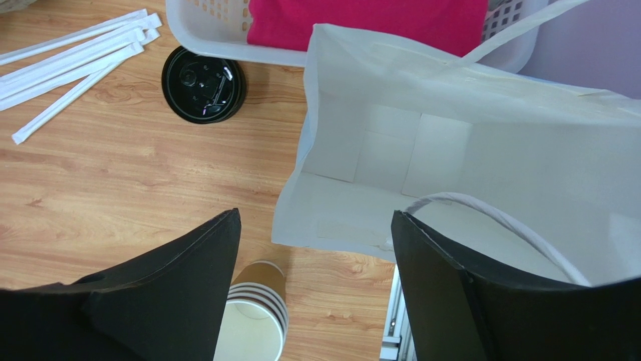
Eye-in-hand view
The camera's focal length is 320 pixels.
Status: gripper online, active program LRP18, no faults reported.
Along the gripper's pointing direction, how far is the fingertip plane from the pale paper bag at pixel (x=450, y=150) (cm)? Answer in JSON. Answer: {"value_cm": 21.7}
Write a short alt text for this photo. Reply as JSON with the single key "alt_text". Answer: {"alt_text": "An open white paper bag between two dark gripper fingers above a wooden surface, with cups, wrapped straws and a basket nearby"}
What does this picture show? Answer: It shows a wooden surface seen from above, with an open white bag, a stack of paper cups, a round black lid, white wrapped sticks that look like straws, and a pale basket holding something red, while two dark gripper fingers reach in from below.
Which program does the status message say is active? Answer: The active program is LRP18.
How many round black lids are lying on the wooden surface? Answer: There is one round black lid.
